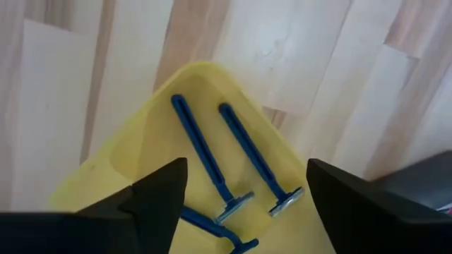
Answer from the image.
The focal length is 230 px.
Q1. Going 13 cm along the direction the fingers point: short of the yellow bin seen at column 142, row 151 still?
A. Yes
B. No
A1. B

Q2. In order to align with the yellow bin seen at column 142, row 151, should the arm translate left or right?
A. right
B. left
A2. B

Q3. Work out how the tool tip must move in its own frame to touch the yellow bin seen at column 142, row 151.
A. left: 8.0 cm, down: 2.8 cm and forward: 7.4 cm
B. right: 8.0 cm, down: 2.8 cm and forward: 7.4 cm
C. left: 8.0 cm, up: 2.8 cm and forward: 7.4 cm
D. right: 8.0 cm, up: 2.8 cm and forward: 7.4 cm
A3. A

